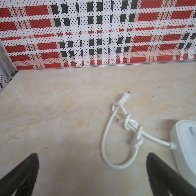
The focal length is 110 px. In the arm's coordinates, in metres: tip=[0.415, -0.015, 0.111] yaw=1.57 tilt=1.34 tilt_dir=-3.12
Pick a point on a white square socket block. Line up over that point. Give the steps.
White square socket block: at (191, 147)
Spot straight below the gripper: (95, 192)
Error right in the image ≈ 0.152 m
Error up in the image ≈ 0.044 m
Image right, in the arm's axes = (cos(yaw), sin(yaw)) = (cos(1.57), sin(1.57)) = (0.001, 1.000)
Image up, in the arm's axes = (-sin(yaw), cos(yaw)) = (-1.000, 0.001)
Move = error right × image right + error up × image up = 0.152 × (0.001, 1.000) + 0.044 × (-1.000, 0.001) = (-0.044, 0.152) m
New position = tip + move = (0.415, -0.015) + (-0.044, 0.152) = (0.371, 0.137) m
Length of the move = √((-0.044)² + 0.152²) = 0.158 m
Already lined up (within 0.02 m)? 0.158 ≥ 0.02, so no
